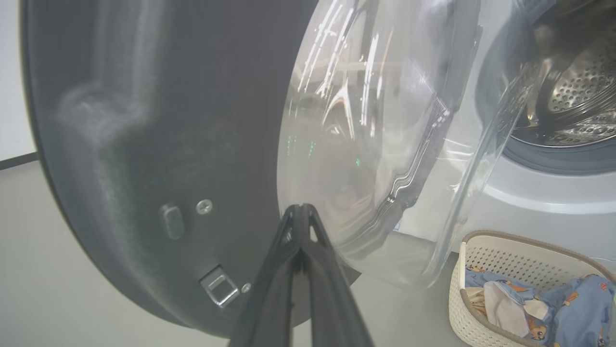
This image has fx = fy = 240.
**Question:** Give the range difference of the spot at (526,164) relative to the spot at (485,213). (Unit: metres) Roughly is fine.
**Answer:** -0.08 m

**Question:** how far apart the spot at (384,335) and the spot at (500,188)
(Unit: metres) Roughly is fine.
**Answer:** 0.41 m

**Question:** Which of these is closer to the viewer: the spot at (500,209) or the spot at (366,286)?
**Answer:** the spot at (500,209)

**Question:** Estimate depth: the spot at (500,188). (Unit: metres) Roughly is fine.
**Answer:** 0.49 m

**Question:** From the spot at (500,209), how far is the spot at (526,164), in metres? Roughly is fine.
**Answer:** 0.11 m

